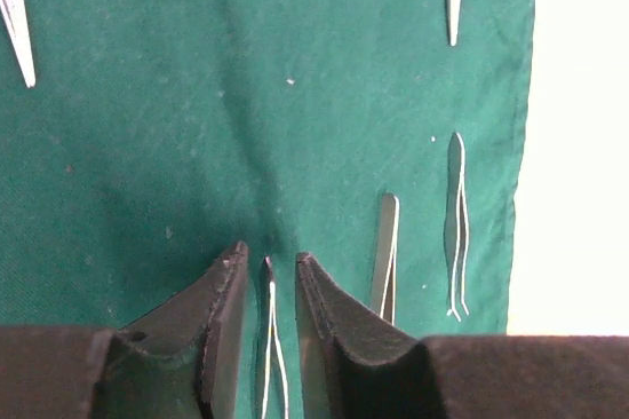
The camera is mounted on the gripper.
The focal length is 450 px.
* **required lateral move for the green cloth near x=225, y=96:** left
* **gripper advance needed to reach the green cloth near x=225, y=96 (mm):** 27
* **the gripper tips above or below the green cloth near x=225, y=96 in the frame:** below
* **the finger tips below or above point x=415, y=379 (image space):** above
